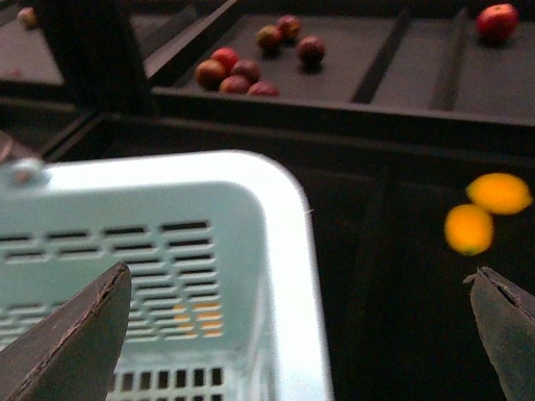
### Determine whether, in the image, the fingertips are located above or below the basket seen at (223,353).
Above

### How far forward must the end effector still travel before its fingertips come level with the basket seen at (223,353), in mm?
Approx. 140 mm

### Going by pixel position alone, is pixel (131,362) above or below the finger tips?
Below

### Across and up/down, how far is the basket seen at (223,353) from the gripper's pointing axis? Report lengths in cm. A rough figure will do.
Left by 4 cm / down by 21 cm

